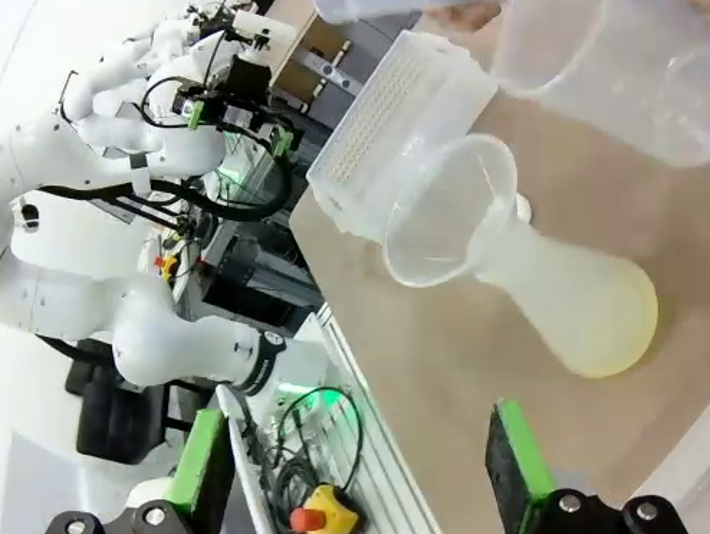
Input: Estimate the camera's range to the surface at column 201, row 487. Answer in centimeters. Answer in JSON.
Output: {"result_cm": 10.5}
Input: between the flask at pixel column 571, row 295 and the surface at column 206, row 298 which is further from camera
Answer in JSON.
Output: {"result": "surface at column 206, row 298"}
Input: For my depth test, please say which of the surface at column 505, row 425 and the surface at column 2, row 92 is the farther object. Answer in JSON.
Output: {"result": "surface at column 2, row 92"}
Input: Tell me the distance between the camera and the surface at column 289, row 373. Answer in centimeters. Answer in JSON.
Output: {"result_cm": 90.7}
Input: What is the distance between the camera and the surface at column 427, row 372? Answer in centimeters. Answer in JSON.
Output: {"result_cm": 56.5}
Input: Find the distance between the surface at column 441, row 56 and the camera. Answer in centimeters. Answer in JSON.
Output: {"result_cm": 70.9}
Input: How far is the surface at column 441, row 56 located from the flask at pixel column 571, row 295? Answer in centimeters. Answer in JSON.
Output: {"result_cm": 49.1}
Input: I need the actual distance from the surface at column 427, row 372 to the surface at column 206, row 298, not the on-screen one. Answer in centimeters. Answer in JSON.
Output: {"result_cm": 209.4}
